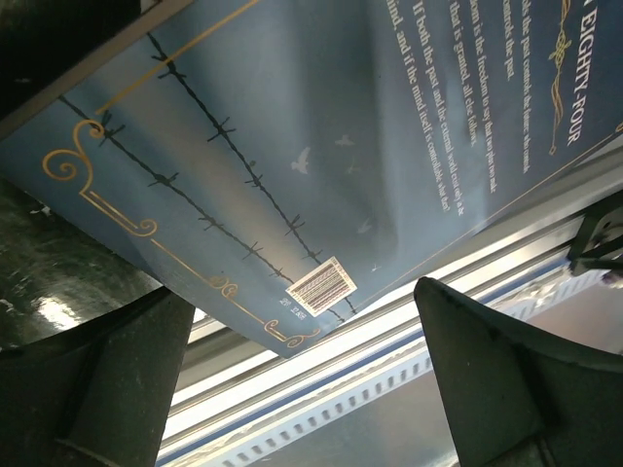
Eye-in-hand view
1. From the camera's viewpoint, is pixel (203, 78) closer in than pixel (482, 283)?
yes
2. From the camera's viewpoint, is pixel (262, 406) closer in than pixel (58, 53)?
no
3. From the camera's viewpoint, is pixel (74, 230) closer in than pixel (565, 343)?
no
4. Give me the depth of pixel (194, 398). Measure in mm. A rough figure will do. Tell me briefly.
Depth: 204 millimeters.
5. Estimate the distance that separates pixel (194, 398) and pixel (482, 283). Measure in mm. A rough figure will do. Tell me briefly.
That's roughly 191 millimeters.
6. What is the distance between pixel (203, 78) and pixel (74, 230), measured point to point (mm)? A rough figure will do. Tell me briefly.
Approximately 68 millimeters.
7. Between pixel (262, 406) and pixel (565, 343), how far is it (mm)? A rough figure will do. Tell me briefly.
192 millimeters
